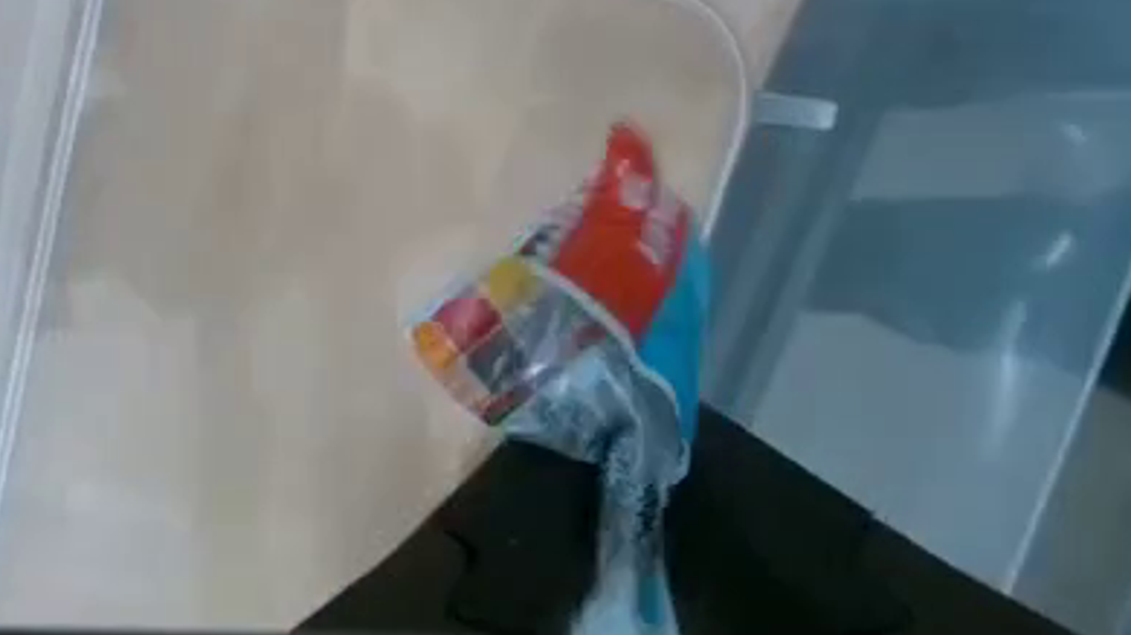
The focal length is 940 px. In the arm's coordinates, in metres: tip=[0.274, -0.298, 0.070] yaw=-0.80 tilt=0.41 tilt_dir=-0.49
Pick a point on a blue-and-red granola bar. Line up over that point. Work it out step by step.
Blue-and-red granola bar: pixel (575, 308)
Going straight down, the gripper lands at: (401, 294)
Gap right in the picture: about -0.008 m, ignoring height (the point only appears right of the landing spot because of the viewpoint)
Gap up in the picture: about 0.019 m
Picture right, in the arm's axes = (cos(yaw), sin(yaw)) = (cos(-0.80), sin(-0.80)) = (0.697, -0.717)
Picture up, in the arm's axes = (-sin(yaw), cos(yaw)) = (0.717, 0.697)
Move = gap right * picture right + gap up * picture up = -0.008 * (0.697, -0.717) + 0.019 * (0.717, 0.697) = (0.008, 0.019) m
New position = tip + move = (0.274, -0.298) + (0.008, 0.019) = (0.282, -0.279) m
Length of the move = sqrt(0.008^2 + 0.019^2) = 0.021 m
Already lined up (within 0.02 m)? 0.021 >= 0.02, so no
